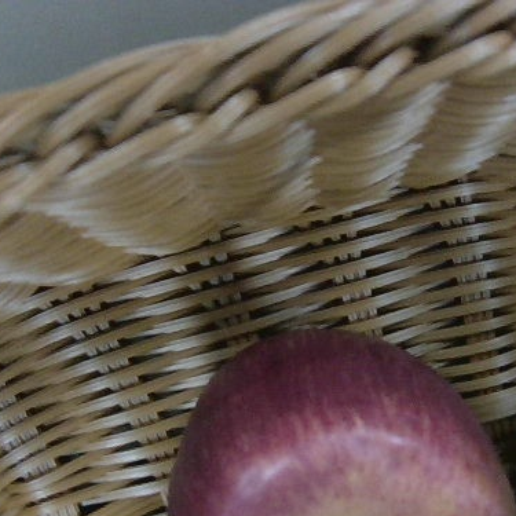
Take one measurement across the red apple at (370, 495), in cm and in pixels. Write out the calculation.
True span ≈ 6.8 cm
Edge pixels: (169, 495), (512, 495)
Span in the image = 512 − 169 = 343 px
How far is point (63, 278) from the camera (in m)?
0.147
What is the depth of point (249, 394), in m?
0.129
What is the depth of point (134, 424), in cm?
17.3
